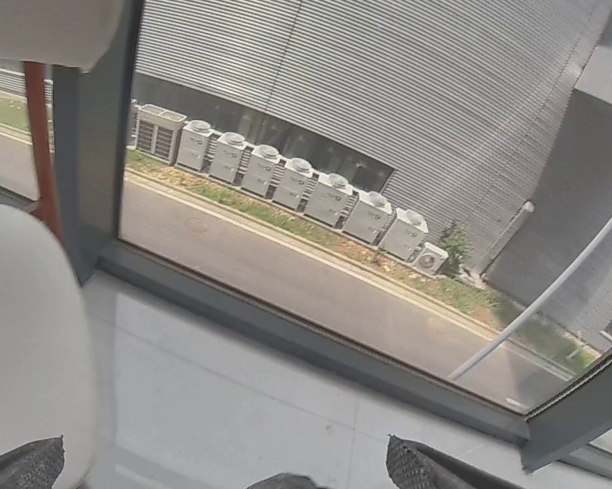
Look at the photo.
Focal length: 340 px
**Question:** Distance of the spot at pixel (236,389) relative to the spot at pixel (232,352)? [millimetres]
**Answer:** 99

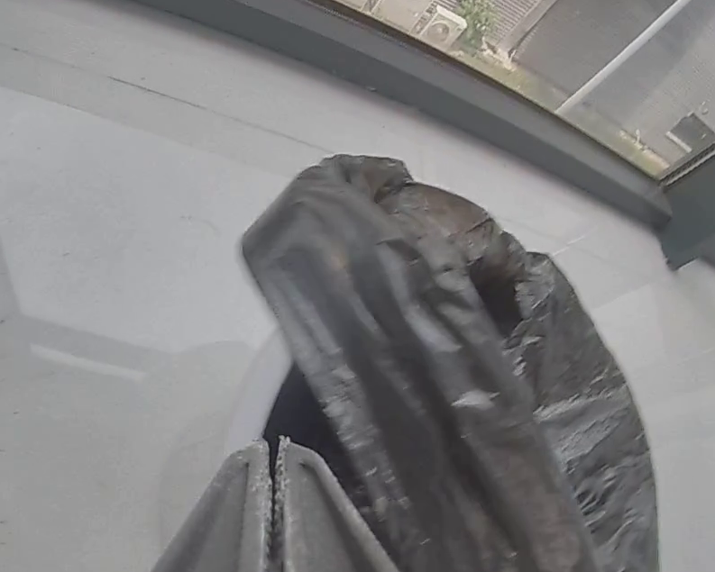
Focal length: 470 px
**Question:** Distance of the spot at pixel (52,213) relative to the spot at pixel (45,501)? [millimetres]
**Answer:** 231

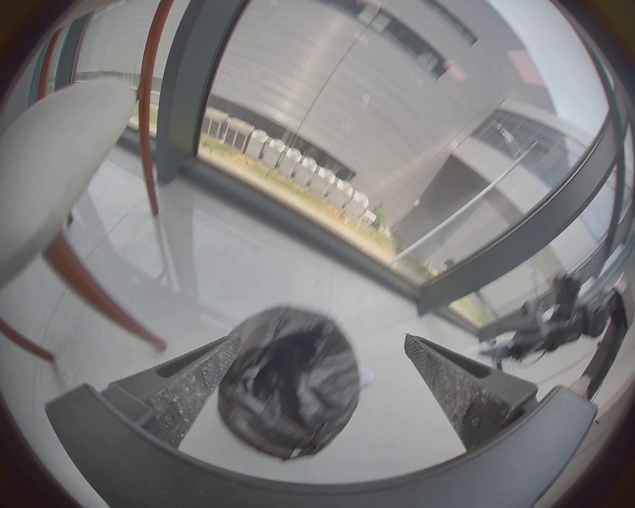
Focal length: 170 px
**Question:** Distance of the spot at pixel (236,118) relative to the spot at pixel (381,358)? [millimetres]
**Answer:** 1152

